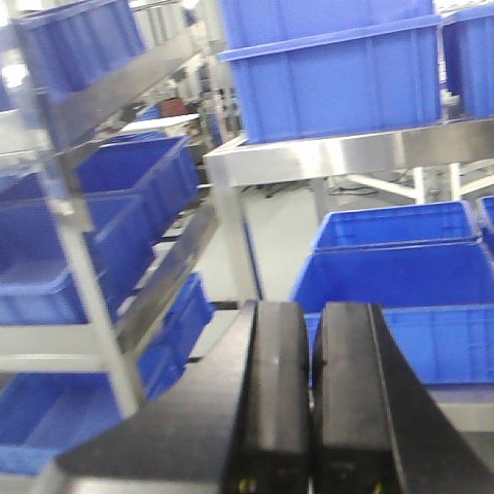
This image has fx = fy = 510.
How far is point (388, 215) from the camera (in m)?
1.526
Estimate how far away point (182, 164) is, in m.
1.444
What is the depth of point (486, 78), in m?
0.767
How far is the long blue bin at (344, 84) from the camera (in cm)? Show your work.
Actual span ≈ 31.2 cm
Endpoints: (240, 103), (437, 68)
Span in the image = √((437 − 240)² + (103 − 68)²) = 200 px
Depth = focal length × actual span / span in the image = 510 × 31.2 / 200 = 79.6 cm
